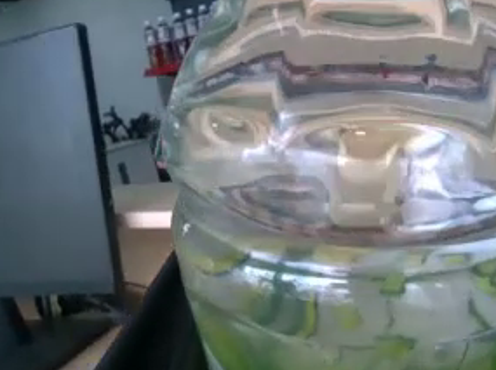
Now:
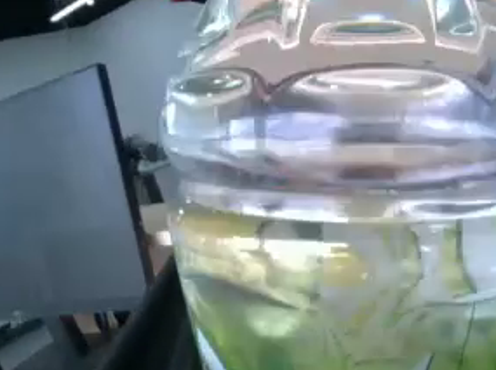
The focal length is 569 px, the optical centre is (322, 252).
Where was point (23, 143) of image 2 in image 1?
out of view
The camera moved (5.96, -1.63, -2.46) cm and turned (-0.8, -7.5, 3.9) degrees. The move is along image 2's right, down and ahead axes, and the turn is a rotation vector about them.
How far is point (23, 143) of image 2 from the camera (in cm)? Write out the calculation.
In image 1: out of view, so can't triangulate
Depth ~ 71.0 cm
